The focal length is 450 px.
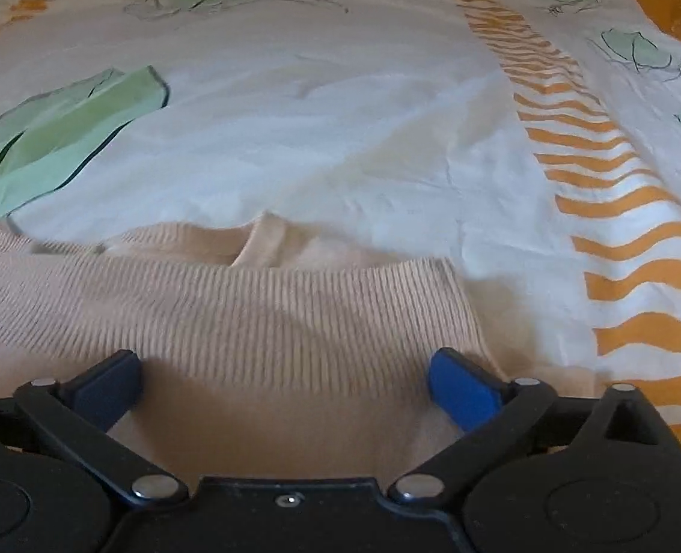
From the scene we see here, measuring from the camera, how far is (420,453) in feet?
0.407

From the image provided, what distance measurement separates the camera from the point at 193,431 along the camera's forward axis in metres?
0.122

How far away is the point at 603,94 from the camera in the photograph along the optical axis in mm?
352

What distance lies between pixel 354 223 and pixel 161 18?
50.3cm

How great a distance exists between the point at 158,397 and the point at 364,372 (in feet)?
0.210

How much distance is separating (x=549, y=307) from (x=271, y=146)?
0.167 meters

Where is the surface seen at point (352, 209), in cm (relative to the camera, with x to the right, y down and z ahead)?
(0.6, -3.1, 20.7)

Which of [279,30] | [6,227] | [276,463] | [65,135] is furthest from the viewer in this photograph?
[279,30]

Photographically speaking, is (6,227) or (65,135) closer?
(6,227)

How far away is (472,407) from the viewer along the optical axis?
10.2cm

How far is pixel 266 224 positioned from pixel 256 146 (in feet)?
0.258

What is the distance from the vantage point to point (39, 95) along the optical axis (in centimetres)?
34.4

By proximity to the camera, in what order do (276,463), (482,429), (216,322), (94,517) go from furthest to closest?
(216,322) > (276,463) > (482,429) > (94,517)

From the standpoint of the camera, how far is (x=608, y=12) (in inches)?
22.27

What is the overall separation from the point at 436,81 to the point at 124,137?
0.769 feet

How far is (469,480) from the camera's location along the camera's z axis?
61mm

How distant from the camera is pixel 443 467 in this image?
64 millimetres

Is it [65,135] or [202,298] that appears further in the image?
[65,135]

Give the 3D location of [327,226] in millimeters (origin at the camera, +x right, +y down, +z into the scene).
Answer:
(-5, -22, 197)

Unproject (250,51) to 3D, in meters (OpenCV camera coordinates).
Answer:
(-0.078, -0.203, 0.364)

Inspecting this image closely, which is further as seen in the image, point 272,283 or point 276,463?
point 272,283

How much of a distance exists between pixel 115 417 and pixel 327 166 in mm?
165

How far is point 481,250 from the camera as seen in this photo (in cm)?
19.6
